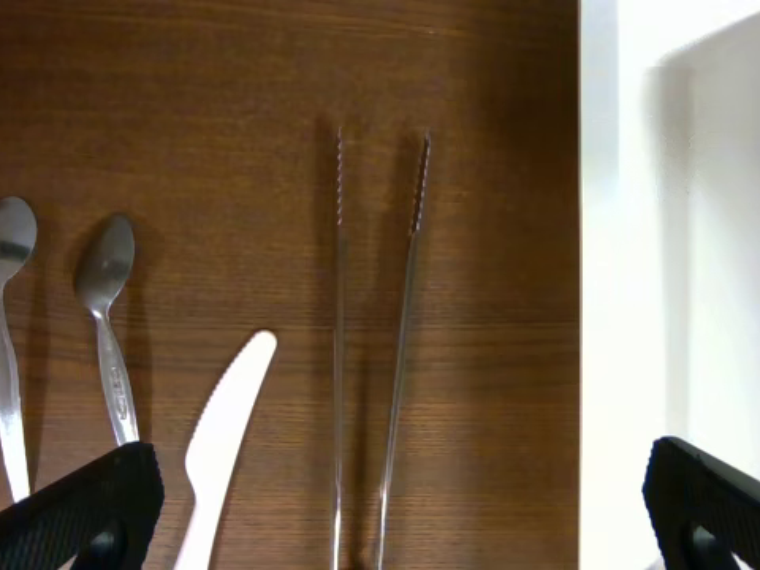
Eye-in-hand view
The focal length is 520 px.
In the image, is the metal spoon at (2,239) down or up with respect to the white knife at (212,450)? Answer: up
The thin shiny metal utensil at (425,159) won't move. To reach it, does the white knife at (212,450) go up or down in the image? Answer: up
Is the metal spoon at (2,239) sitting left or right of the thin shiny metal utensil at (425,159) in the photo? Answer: left
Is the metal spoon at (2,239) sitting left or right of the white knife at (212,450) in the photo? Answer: left
